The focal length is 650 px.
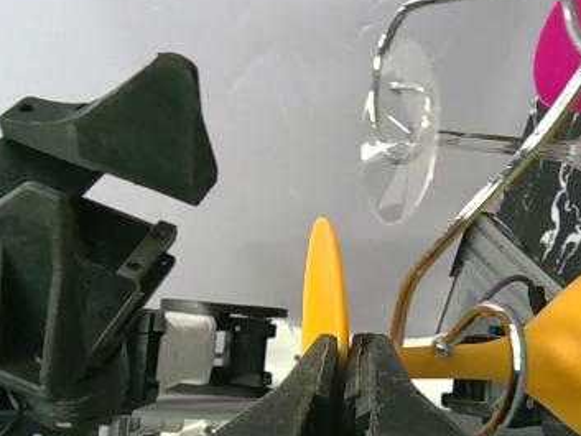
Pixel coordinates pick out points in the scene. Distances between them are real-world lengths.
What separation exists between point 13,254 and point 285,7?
528 millimetres

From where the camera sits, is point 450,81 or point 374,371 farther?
point 450,81

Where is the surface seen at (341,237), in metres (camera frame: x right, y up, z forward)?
(0.064, -0.025, 0.799)

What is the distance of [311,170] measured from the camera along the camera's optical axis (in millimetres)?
760

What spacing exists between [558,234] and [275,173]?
32.0 cm

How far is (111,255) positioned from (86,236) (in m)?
0.01

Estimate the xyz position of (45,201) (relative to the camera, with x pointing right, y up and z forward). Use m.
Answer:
(-0.070, 0.004, 0.199)

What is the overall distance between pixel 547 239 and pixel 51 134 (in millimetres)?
523

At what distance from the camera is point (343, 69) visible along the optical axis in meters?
0.72

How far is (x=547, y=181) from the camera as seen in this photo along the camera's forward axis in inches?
26.75

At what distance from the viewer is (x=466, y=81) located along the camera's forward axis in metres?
0.74

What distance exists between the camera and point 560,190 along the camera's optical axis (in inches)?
25.71

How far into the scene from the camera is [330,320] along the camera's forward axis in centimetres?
15.8

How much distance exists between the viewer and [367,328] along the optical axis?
2.815ft

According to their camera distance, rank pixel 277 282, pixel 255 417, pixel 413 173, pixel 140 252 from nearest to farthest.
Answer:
pixel 255 417
pixel 413 173
pixel 140 252
pixel 277 282

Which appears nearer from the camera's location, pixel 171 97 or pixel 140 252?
pixel 171 97

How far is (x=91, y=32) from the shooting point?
673mm

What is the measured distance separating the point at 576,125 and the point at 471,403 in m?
0.33

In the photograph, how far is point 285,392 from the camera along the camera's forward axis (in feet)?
0.33

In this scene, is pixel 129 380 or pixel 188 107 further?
pixel 129 380

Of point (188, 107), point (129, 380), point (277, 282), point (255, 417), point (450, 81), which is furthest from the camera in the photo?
point (277, 282)

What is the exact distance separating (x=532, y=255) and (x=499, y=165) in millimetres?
150

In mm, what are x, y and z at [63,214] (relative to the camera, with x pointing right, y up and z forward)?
(-66, 0, 201)
